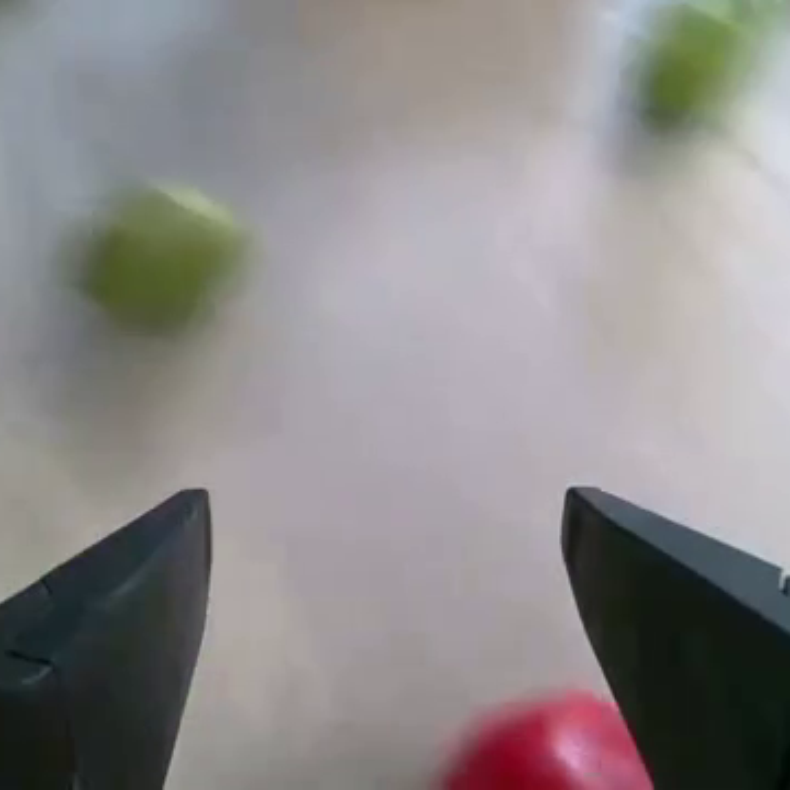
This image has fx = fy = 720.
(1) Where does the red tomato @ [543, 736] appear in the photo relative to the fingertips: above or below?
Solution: below
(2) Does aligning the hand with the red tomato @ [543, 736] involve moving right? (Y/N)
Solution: Y
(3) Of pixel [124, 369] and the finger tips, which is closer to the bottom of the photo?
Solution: the finger tips
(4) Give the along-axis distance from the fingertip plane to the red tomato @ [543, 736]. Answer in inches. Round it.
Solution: 1 in
